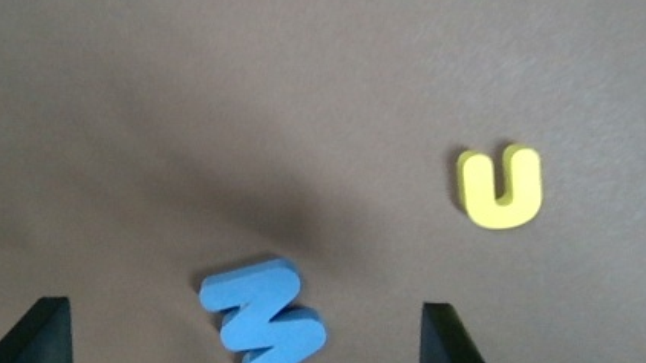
the small blue foam letter left/right from fingers: Right: 0.3 cm.
the small blue foam letter camera distance: 18.6 cm.
